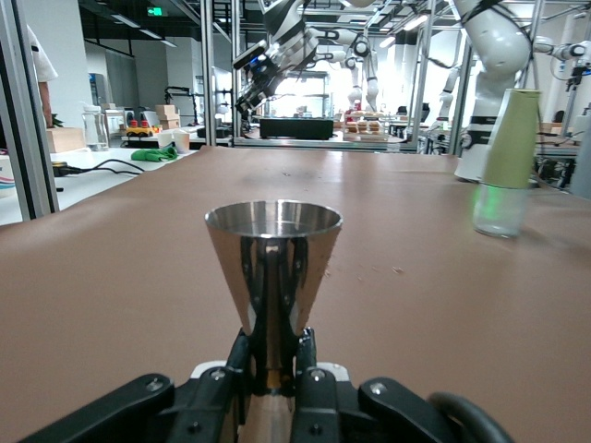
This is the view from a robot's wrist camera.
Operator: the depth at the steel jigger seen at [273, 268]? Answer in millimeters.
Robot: 115 millimeters
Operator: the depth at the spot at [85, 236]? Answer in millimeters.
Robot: 539 millimeters
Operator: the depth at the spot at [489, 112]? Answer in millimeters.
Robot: 997 millimeters
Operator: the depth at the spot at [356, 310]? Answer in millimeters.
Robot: 364 millimeters
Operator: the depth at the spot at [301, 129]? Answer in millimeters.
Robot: 2331 millimeters
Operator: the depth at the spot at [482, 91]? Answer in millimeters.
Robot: 1014 millimeters
